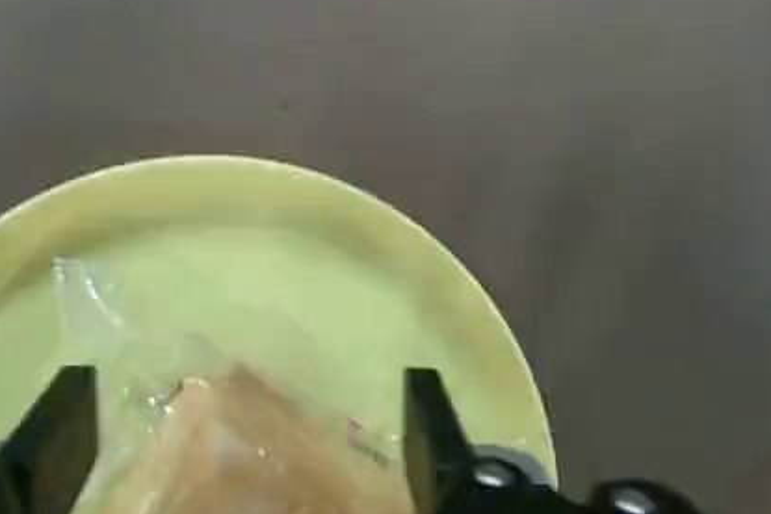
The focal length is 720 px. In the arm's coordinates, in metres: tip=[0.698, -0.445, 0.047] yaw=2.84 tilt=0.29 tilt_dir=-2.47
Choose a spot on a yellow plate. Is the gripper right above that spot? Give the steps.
Yellow plate: at (192, 180)
Where the gripper would land: (238, 362)
Gap right in the picture ≈ -0.013 m
Gap up in the picture ≈ 0.049 m
Picture right, in the arm's axes = (cos(yaw), sin(yaw)) = (cos(2.84), sin(2.84)) = (-0.955, 0.297)
Picture up, in the arm's axes = (-sin(yaw), cos(yaw)) = (-0.297, -0.955)
Move = gap right * picture right + gap up * picture up = -0.013 * (-0.955, 0.297) + 0.049 * (-0.297, -0.955) = (-0.002, -0.051) m
Goal = tip + move = (0.698, -0.445) + (-0.002, -0.051) = (0.696, -0.496) m
Length of the move = sqrt((-0.002)^2 + (-0.051)^2) = 0.051 m
Lined up (within 0.02 m)? 0.051 >= 0.02, so no
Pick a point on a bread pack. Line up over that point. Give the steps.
Bread pack: at (242, 496)
Where the gripper would land: (238, 362)
Gap right in the picture ≈ 0.001 m
Gap up in the picture ≈ -0.033 m
Picture right, in the arm's axes = (cos(yaw), sin(yaw)) = (cos(2.84), sin(2.84)) = (-0.955, 0.297)
Picture up, in the arm's axes = (-sin(yaw), cos(yaw)) = (-0.297, -0.955)
Move = gap right * picture right + gap up * picture up = 0.001 * (-0.955, 0.297) + (-0.033) * (-0.297, -0.955) = (0.009, 0.032) m
Goal = tip + move = (0.698, -0.445) + (0.009, 0.032) = (0.707, -0.413) m
Length of the move = sqrt(0.009^2 + 0.032^2) = 0.033 m
Lined up already (within 0.02 m)? 0.033 >= 0.02, so no
